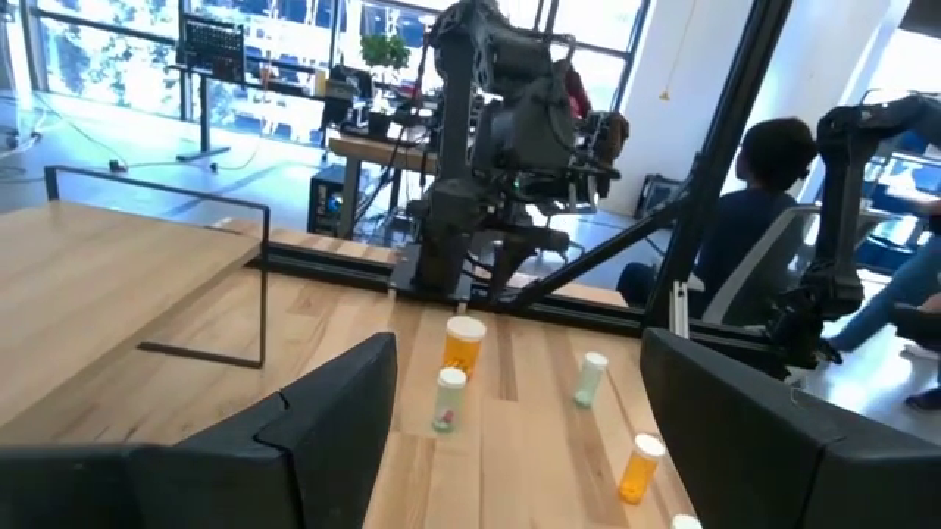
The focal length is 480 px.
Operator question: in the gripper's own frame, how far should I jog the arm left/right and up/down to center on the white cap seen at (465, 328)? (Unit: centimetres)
left by 2.3 / down by 19.3

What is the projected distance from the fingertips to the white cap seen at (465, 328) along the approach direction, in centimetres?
39.0

